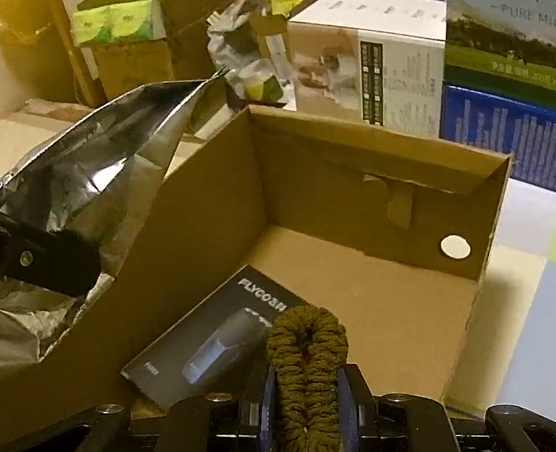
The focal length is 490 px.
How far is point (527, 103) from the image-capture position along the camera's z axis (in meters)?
0.43

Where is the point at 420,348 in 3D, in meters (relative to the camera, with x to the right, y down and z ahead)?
(0.106, 0.091, 0.355)

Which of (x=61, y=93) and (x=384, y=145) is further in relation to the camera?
(x=61, y=93)

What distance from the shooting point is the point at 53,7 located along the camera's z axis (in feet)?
3.95

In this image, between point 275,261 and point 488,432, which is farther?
point 275,261

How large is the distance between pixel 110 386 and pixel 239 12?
1.00 m

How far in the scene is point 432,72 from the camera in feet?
1.56

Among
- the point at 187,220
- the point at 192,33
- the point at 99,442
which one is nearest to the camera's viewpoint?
the point at 99,442

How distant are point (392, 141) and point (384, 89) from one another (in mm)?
199

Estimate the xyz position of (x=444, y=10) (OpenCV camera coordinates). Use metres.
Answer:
(0.184, -0.247, 0.509)

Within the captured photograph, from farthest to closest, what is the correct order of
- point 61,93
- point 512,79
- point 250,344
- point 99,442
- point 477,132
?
point 61,93, point 477,132, point 512,79, point 250,344, point 99,442

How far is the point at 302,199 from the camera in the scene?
1.417ft

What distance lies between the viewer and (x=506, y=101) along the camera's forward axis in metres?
0.44

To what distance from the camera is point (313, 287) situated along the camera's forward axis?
16.28 inches

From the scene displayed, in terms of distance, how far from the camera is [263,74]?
1.11 metres

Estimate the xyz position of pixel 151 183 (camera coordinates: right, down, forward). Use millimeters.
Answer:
(-44, -15, 171)

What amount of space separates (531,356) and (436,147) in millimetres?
173

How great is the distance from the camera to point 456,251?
15.18 inches

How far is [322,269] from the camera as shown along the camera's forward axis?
426 mm

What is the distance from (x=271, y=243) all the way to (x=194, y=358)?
16.2 centimetres

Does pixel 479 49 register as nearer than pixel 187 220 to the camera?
No

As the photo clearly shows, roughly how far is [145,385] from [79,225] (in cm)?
18.0

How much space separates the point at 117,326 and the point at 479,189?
26.6cm
